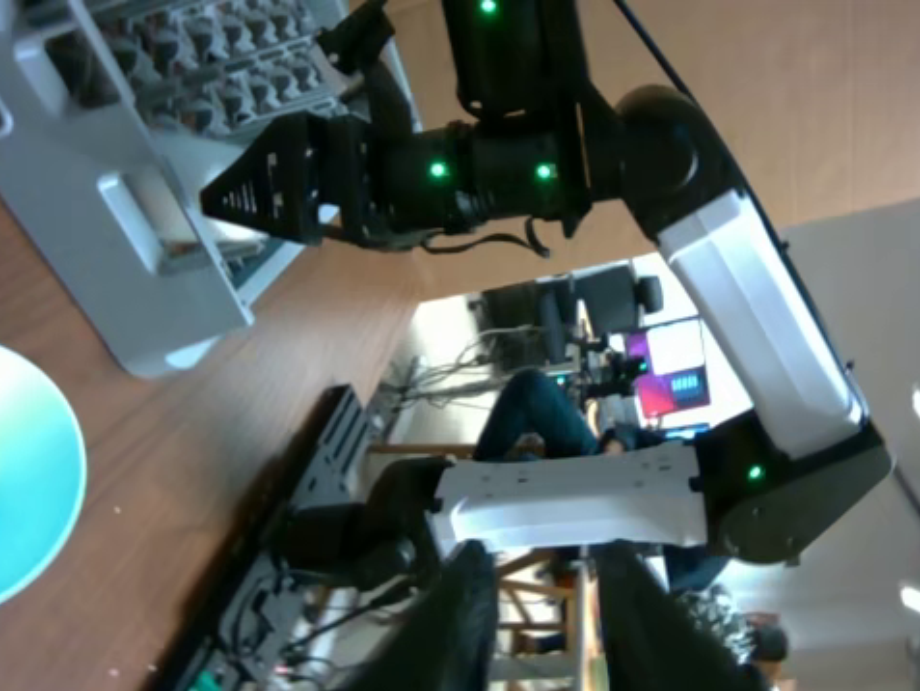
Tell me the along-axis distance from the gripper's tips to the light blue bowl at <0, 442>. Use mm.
approximately 188 millimeters
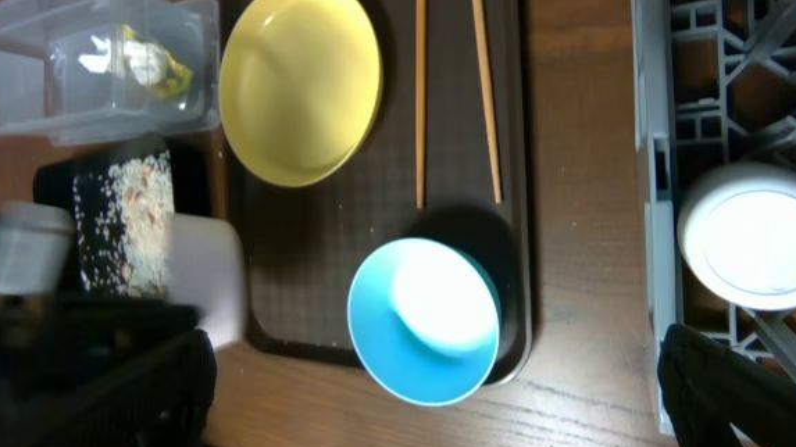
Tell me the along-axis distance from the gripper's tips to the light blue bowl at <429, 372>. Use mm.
approximately 191 millimeters
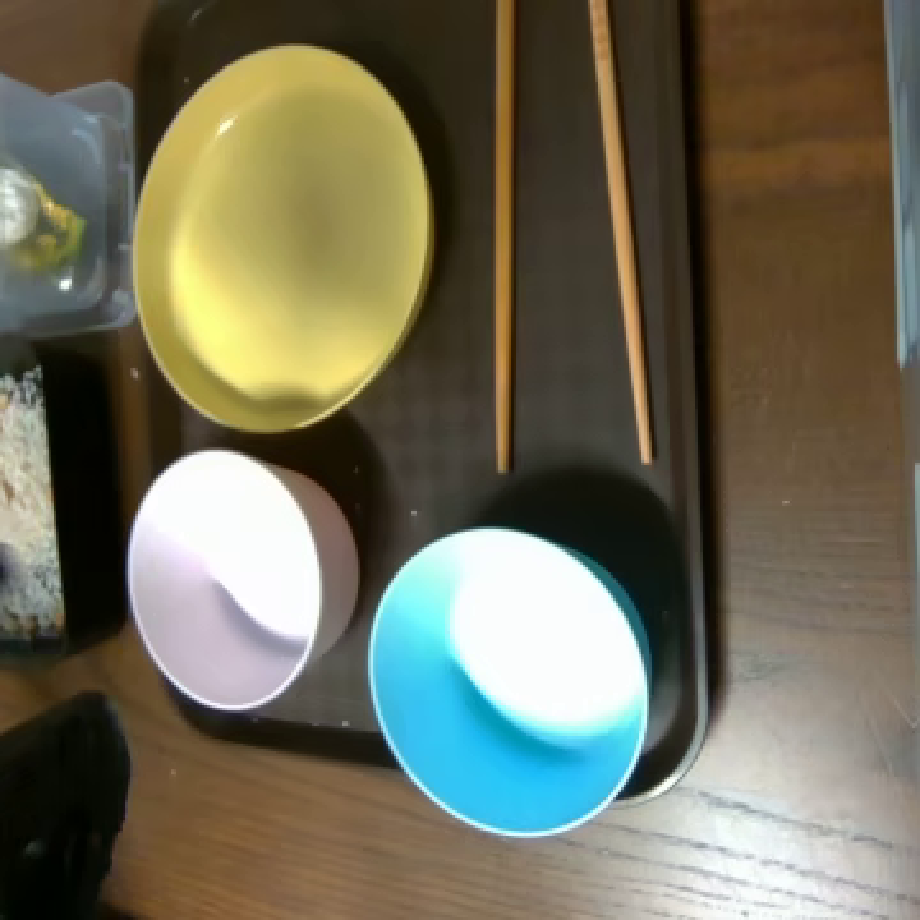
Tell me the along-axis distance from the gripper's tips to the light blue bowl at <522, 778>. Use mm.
approximately 188 millimeters
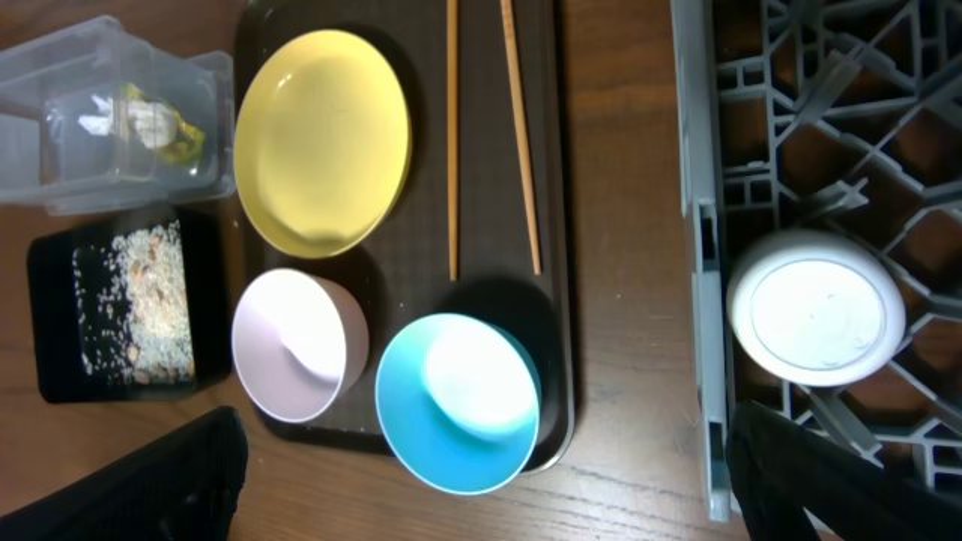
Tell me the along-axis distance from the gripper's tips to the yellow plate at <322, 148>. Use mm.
approximately 344 millimeters
